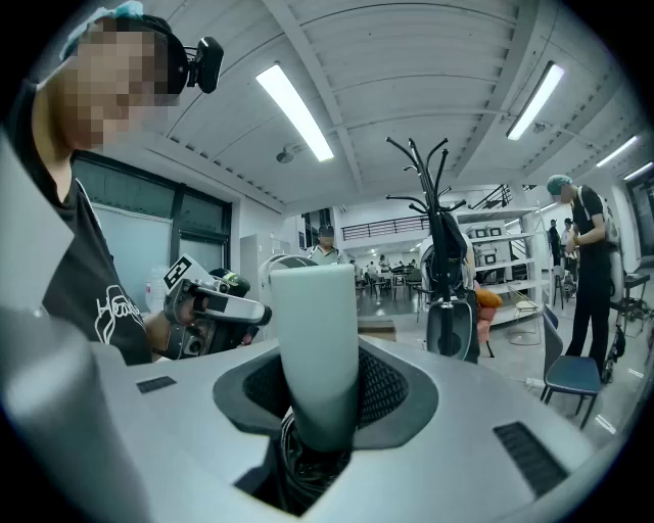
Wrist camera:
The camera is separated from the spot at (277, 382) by 7.2 centimetres.
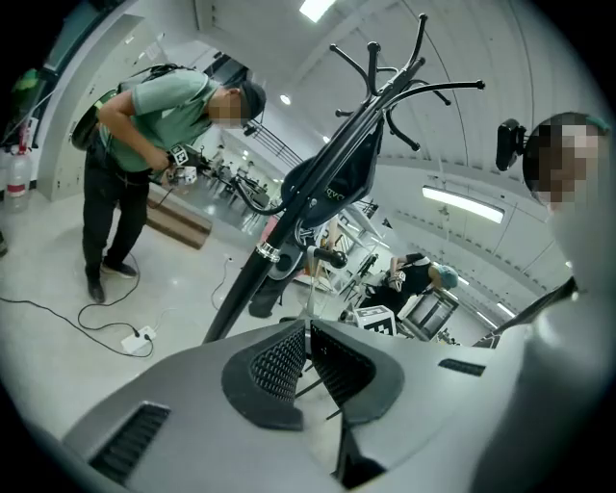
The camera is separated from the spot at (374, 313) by 22.0 centimetres.
